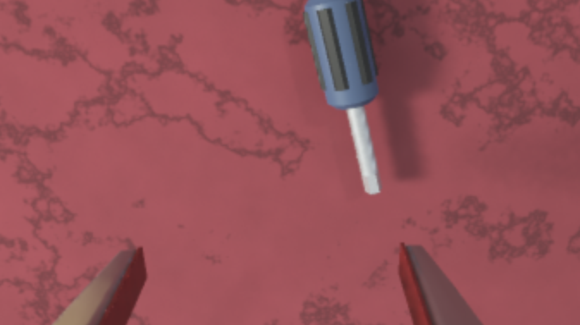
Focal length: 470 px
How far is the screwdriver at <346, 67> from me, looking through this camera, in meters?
I'd estimate 0.192 m.
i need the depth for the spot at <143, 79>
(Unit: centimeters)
It's roughly 22.1 cm from the lens.
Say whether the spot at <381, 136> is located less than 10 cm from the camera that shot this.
No.
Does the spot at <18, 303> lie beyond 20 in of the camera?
No.
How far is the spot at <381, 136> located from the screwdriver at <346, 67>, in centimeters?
I get 5.1 cm.
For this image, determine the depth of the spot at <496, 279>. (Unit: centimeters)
Estimated at 26.1 cm.
